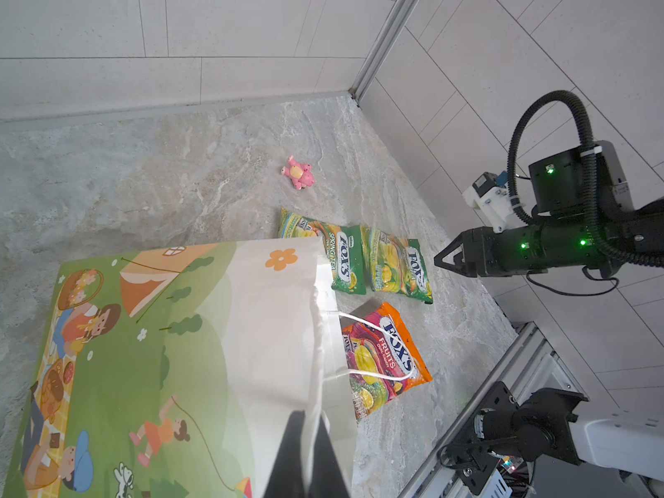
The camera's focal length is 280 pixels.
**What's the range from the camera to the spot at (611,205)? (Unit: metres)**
0.311 metres.

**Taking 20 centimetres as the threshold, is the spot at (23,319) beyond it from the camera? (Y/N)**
Y.

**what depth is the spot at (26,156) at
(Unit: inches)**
13.9 inches.

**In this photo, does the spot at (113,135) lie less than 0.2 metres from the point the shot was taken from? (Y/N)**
N.

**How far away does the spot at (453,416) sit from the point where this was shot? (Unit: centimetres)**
49.5 centimetres.

